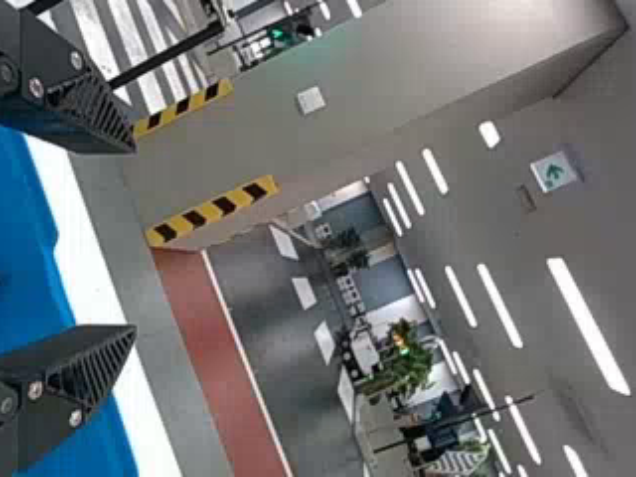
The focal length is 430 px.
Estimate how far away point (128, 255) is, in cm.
220.8
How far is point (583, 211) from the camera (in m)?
3.155
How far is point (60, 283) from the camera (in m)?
0.329
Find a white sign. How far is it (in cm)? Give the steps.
Position in the image: (553, 171)
Edges: (537, 179), (570, 165)
Apparent size = √((570 - 537)² + (179 - 165)²) = 36 px
Actual size ≈ 23.7 cm
Depth = focal length × actual size / apparent size = 430 × 23.7 / 36 = 283.1 cm
